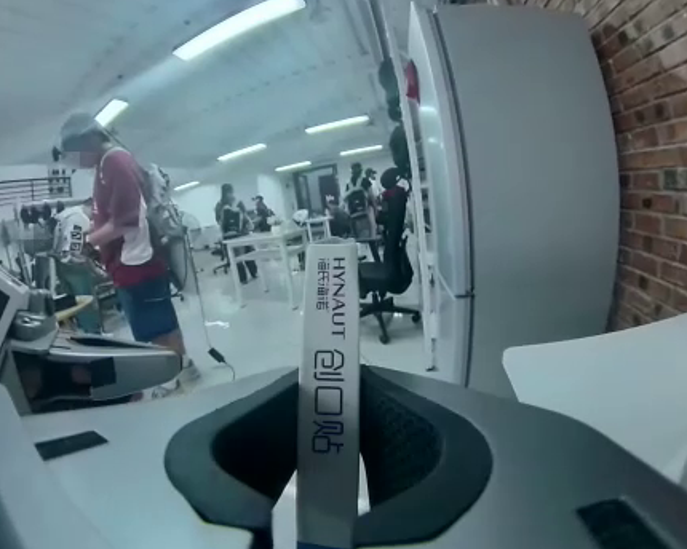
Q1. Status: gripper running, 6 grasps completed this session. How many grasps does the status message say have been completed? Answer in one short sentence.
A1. The status message says 6 grasps have been completed.

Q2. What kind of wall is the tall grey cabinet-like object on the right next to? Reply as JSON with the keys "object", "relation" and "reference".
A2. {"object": "tall grey cabinet-like object", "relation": "next to", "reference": "brick wall"}

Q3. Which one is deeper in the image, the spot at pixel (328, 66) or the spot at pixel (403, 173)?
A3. spot at pixel (328, 66)

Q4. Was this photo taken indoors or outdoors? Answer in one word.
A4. Indoors

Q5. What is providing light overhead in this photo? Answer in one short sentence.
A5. Long, bright white lights on the ceiling light the room.

